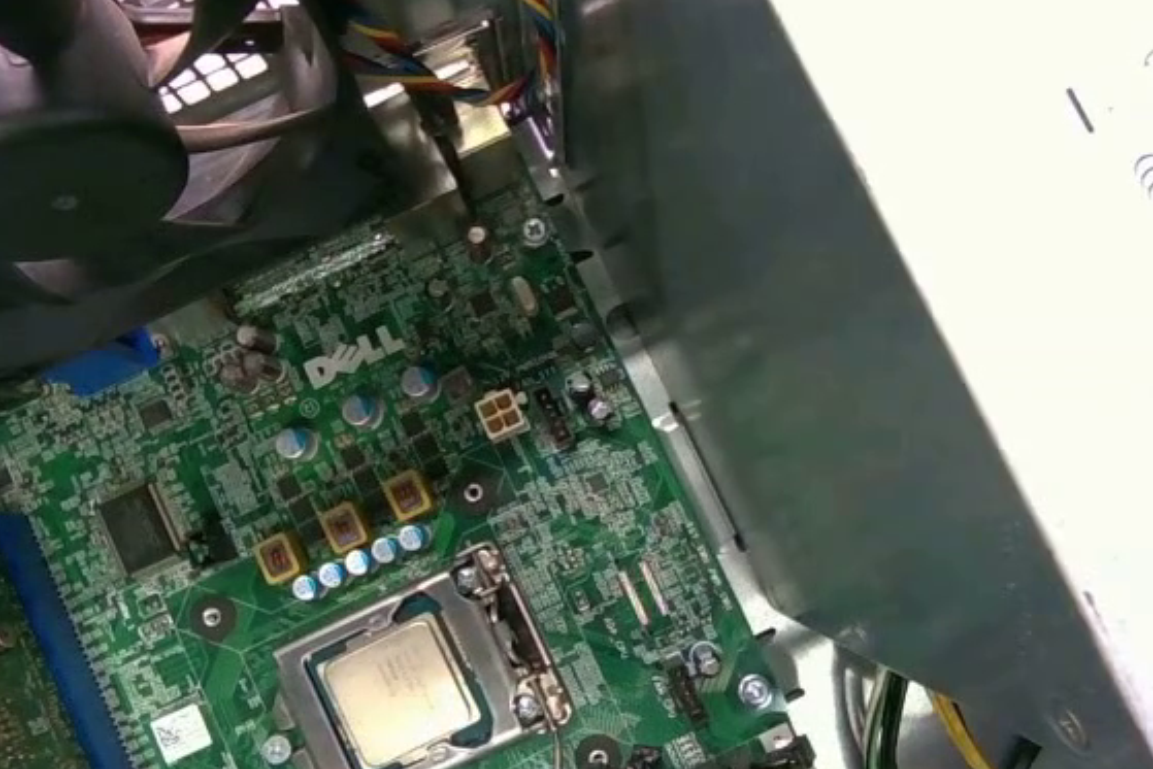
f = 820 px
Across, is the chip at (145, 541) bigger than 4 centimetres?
no

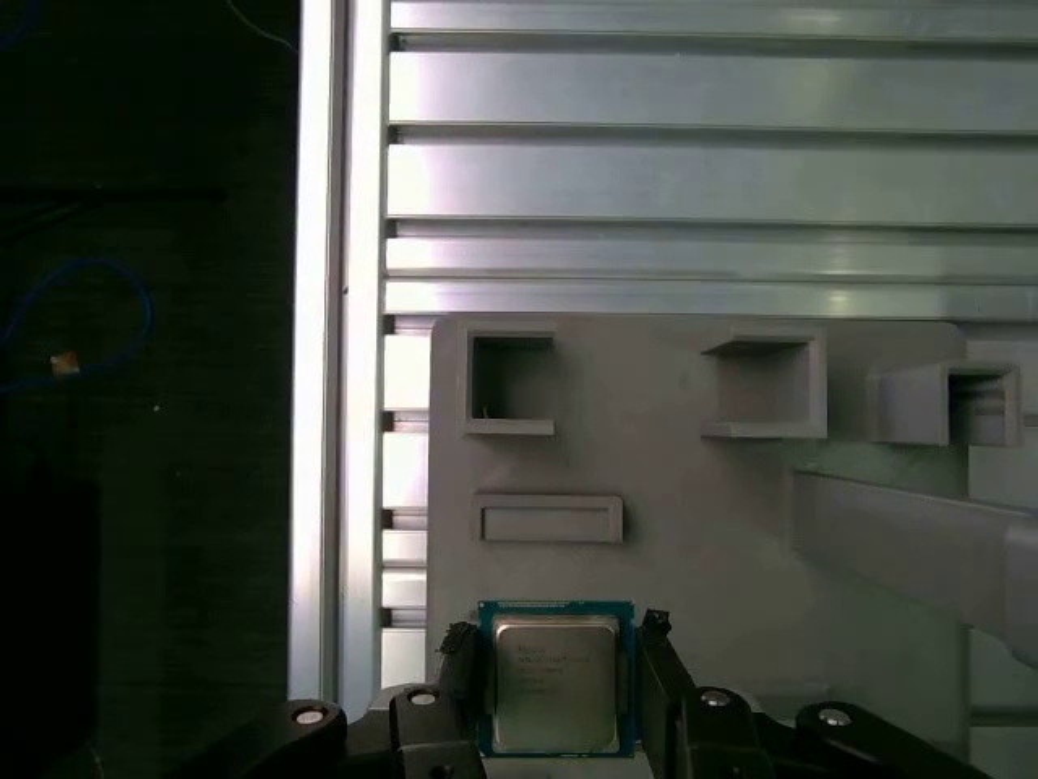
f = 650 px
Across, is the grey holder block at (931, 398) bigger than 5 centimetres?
no

